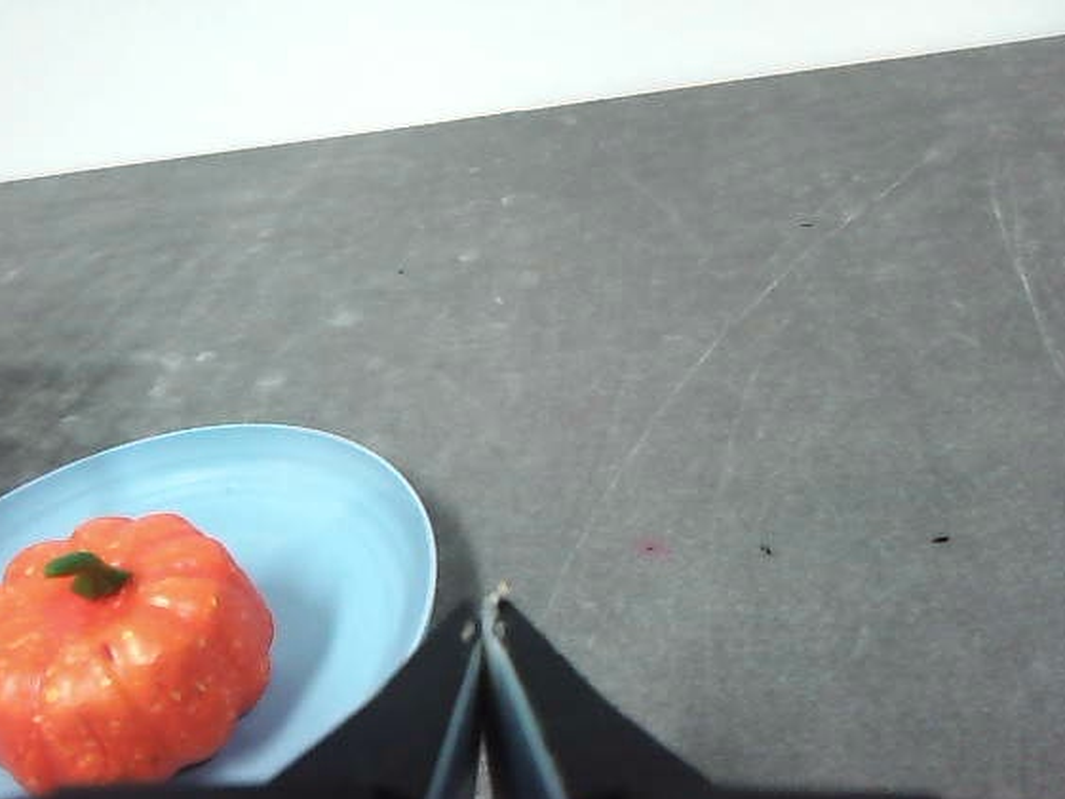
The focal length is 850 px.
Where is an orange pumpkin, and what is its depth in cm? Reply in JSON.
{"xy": [113, 661], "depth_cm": 21.2}
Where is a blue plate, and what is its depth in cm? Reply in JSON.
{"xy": [310, 512], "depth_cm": 32.4}
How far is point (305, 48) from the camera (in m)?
0.711
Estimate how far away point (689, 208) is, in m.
0.503
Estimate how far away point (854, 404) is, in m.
0.332
